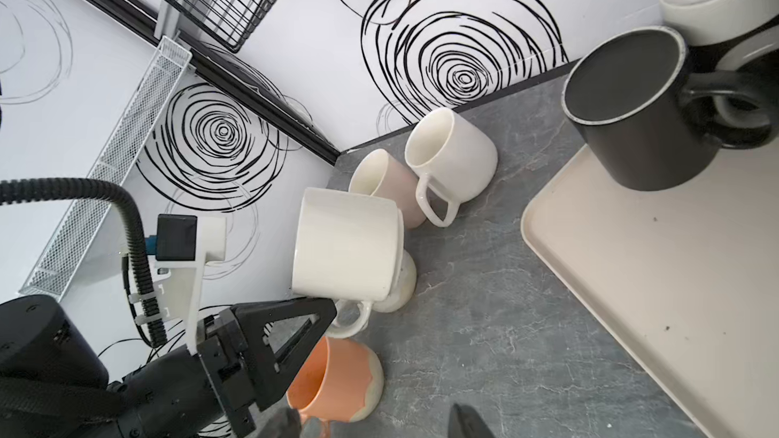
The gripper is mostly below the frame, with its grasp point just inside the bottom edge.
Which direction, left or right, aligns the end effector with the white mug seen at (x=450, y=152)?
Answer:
right
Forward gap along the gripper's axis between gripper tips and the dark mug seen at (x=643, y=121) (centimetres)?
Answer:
18.6
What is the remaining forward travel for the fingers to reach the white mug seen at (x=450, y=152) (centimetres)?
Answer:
33.9
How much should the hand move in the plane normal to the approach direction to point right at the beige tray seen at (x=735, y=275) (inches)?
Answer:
right 9.8 / down 2.1
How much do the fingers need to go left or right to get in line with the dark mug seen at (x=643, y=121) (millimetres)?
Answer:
right 190
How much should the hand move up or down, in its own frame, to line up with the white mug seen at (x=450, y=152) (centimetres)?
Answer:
down 3.5
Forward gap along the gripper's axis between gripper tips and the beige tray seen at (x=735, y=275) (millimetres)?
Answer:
136
